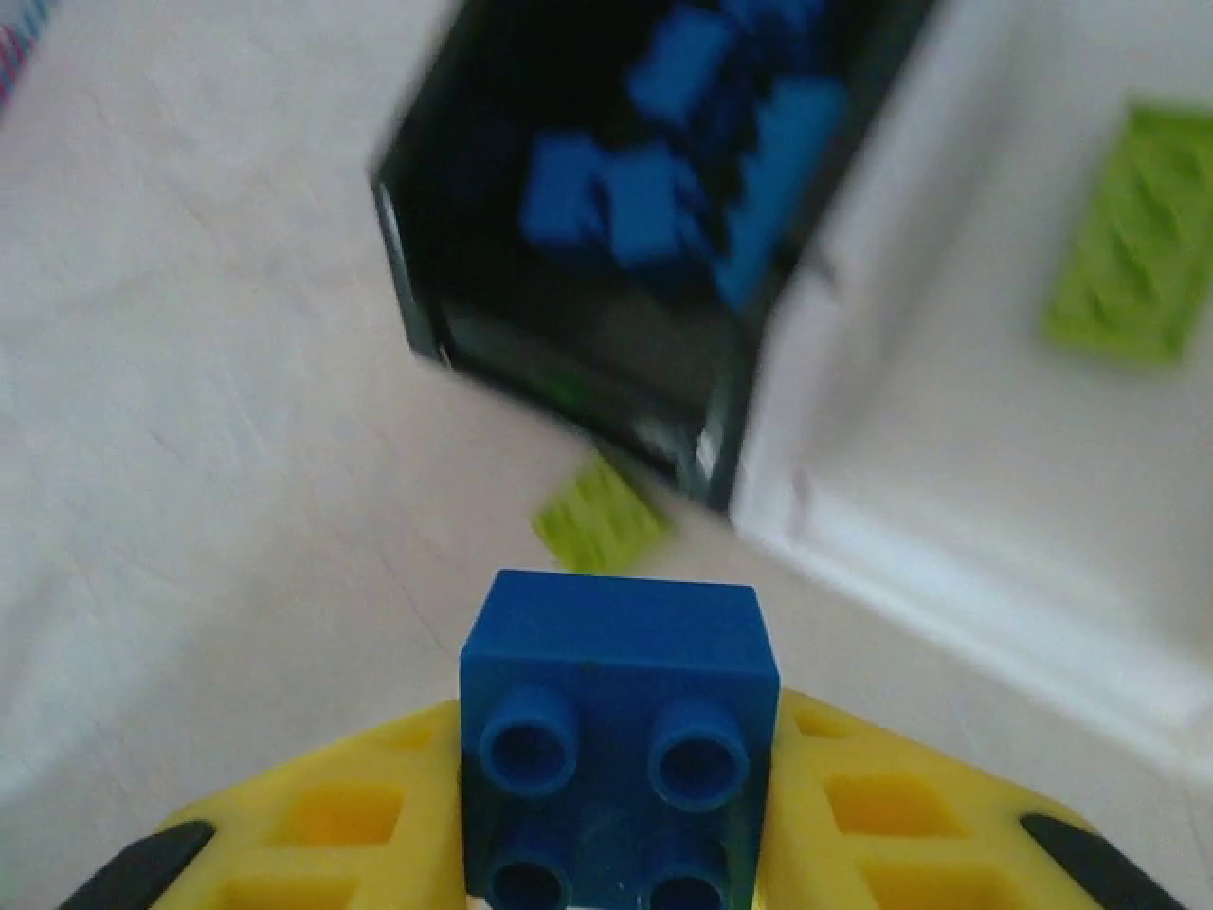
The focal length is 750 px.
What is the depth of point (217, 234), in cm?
33.6
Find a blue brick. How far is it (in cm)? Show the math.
Position in the image: (620, 696)
Opposite edges: (463, 740), (770, 740)
Size in the image = 770 - 463 = 307 px
Actual size ≈ 3.1 cm
Distance from the camera = focal length × actual size / size in the image = 750 × 3.1 / 307 = 7.6 cm
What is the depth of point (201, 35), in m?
0.361
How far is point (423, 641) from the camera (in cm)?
26.3
